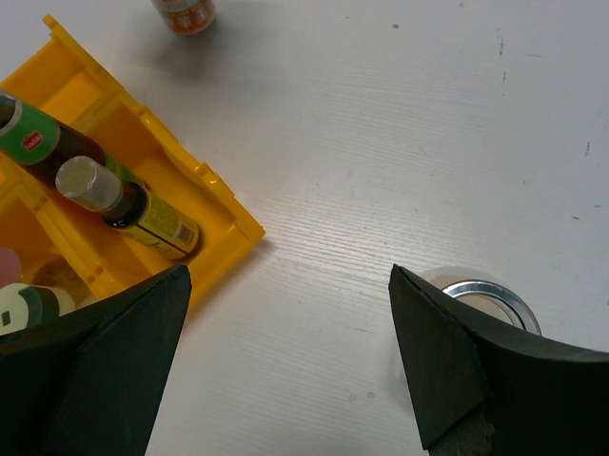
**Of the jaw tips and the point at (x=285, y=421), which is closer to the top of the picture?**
the jaw tips

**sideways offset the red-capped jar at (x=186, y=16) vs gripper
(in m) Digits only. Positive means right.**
-0.121

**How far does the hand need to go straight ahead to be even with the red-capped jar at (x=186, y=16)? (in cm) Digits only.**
34.4

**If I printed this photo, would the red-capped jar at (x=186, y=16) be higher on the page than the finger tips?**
yes

